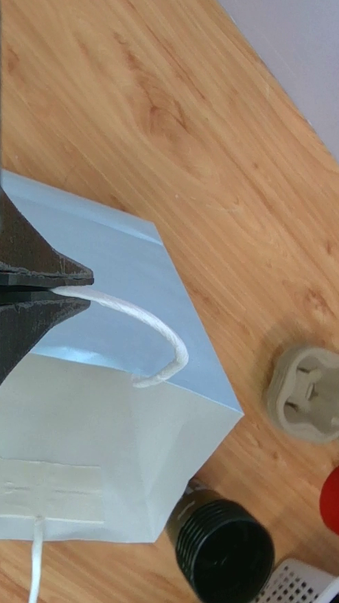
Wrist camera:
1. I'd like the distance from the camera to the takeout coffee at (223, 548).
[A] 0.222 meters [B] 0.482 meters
[B] 0.482 meters
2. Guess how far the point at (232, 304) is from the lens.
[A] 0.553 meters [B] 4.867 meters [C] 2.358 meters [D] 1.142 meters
[A] 0.553 meters
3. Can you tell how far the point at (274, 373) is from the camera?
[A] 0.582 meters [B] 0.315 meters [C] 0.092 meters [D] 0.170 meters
[A] 0.582 meters
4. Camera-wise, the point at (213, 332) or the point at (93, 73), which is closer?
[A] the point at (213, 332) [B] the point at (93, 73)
[B] the point at (93, 73)
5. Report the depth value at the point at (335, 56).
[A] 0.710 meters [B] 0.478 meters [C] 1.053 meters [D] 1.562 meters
[B] 0.478 meters
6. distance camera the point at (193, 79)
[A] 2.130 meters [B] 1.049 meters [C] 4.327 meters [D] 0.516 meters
[D] 0.516 meters
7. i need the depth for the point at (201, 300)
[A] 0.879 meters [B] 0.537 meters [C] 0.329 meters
[B] 0.537 meters
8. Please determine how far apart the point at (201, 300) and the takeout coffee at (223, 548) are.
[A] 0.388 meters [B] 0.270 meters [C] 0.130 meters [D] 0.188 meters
[B] 0.270 meters
